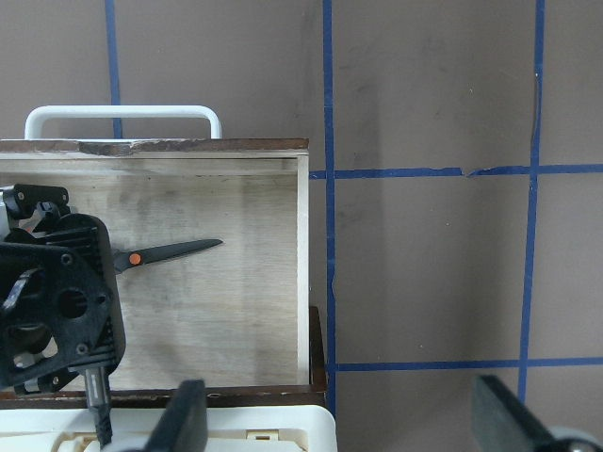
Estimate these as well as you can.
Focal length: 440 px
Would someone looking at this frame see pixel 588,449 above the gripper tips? no
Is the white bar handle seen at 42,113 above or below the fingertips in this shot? above
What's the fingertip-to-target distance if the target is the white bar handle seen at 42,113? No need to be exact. 0.35 m
